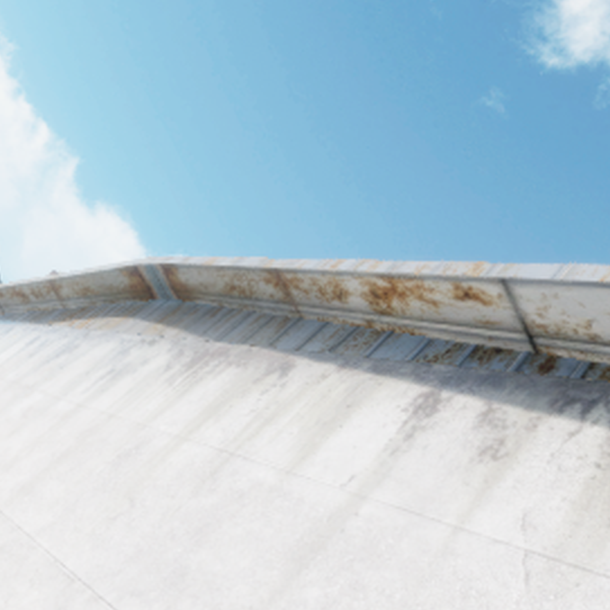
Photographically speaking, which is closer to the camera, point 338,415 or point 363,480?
point 363,480

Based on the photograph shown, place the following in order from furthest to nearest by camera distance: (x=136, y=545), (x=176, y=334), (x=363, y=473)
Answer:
(x=176, y=334)
(x=136, y=545)
(x=363, y=473)

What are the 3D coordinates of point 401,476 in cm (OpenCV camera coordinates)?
(53, 100, 473)

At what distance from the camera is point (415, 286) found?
5785mm

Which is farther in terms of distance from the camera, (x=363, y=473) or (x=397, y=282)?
(x=397, y=282)

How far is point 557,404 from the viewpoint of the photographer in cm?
473

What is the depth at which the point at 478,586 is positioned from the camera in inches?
151

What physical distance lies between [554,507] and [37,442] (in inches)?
215

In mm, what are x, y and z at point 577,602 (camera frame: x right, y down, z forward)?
(1118, 1236, 3552)

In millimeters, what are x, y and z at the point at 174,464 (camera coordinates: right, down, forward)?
(-1107, 1266, 5997)

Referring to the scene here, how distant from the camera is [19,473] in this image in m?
7.12

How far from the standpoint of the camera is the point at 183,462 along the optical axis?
235 inches

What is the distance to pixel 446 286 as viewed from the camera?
5.51 m

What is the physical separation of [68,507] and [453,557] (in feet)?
11.4

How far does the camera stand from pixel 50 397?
866 cm

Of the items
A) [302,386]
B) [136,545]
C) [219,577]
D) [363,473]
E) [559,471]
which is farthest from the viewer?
[302,386]

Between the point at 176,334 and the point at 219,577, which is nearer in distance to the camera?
the point at 219,577

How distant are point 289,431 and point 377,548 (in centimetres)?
155

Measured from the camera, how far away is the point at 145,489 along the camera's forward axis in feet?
19.2

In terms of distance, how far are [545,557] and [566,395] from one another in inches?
48.4

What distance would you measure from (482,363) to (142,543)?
270 centimetres

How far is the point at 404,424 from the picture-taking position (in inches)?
204

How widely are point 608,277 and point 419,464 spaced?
1561 mm
